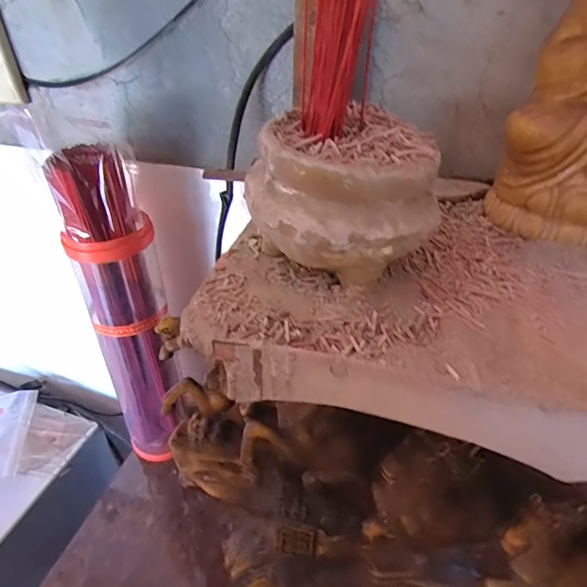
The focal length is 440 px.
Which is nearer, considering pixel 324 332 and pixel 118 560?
pixel 324 332

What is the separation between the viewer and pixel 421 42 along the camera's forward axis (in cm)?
32.1

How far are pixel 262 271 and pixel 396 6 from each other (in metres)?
0.23

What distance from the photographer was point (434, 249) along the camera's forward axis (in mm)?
269

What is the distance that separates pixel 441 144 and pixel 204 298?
0.814 ft

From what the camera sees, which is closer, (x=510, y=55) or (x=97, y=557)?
(x=510, y=55)

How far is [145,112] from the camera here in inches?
16.79

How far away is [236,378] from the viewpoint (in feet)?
0.69

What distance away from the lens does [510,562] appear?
1.080 feet

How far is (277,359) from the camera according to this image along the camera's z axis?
7.66 inches

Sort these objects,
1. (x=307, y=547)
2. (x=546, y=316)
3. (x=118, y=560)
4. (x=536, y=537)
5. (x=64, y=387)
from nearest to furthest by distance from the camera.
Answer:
(x=546, y=316), (x=536, y=537), (x=307, y=547), (x=118, y=560), (x=64, y=387)

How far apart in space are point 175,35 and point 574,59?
297 mm

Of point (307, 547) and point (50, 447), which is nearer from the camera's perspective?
point (307, 547)

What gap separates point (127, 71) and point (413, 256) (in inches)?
12.38

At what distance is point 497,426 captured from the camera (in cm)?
17.9

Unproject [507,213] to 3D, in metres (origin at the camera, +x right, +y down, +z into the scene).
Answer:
(0.142, -0.053, 0.290)

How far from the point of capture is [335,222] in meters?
0.19

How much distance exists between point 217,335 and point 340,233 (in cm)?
7.2

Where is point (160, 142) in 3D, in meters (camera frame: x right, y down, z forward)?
(-0.132, -0.150, 0.438)

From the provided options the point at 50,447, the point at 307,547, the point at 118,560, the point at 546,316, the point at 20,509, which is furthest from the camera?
the point at 50,447

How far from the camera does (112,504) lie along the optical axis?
1.776ft

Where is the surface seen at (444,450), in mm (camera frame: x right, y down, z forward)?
(93, 97, 271)

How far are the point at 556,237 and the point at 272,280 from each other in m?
0.18
